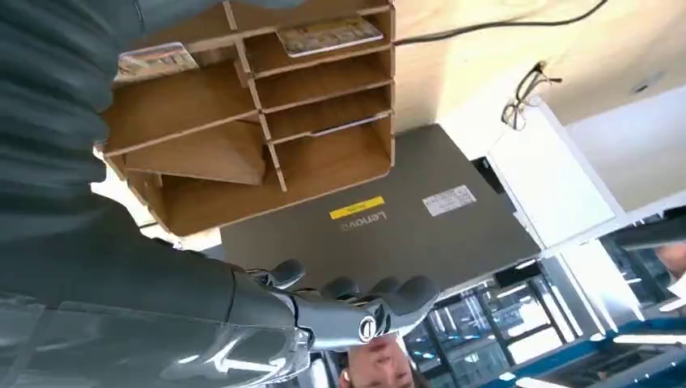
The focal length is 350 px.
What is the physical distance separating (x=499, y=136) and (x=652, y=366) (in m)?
4.982

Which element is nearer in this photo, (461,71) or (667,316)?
(461,71)

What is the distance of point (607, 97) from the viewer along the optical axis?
711 millimetres

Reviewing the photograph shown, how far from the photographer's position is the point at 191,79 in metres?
0.249

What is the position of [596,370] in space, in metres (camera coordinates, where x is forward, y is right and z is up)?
(4.361, 3.187, -2.194)

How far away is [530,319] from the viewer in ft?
16.115

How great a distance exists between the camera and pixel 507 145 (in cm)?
67.9

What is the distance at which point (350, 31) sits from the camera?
0.655 ft

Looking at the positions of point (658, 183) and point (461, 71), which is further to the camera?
point (658, 183)

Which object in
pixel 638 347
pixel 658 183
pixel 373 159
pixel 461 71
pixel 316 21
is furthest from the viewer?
pixel 638 347

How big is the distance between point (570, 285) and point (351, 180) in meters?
5.939

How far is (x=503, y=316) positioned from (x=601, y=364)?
123.4 centimetres

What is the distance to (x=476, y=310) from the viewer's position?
5.016 m

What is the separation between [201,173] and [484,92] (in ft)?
1.409

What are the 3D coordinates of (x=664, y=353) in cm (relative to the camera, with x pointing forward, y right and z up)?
(405.7, 374.7, -183.5)

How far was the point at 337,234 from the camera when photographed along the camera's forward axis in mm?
434

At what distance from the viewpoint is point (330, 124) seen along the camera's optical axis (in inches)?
10.25

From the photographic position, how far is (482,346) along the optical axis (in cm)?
481.5

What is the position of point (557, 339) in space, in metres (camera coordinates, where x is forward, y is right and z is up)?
(4.788, 2.959, -1.981)

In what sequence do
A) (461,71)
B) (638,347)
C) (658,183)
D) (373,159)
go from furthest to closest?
1. (638,347)
2. (658,183)
3. (461,71)
4. (373,159)

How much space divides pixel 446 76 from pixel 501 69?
0.297 ft

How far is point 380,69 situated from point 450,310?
5.307 meters

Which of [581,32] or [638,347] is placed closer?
[581,32]
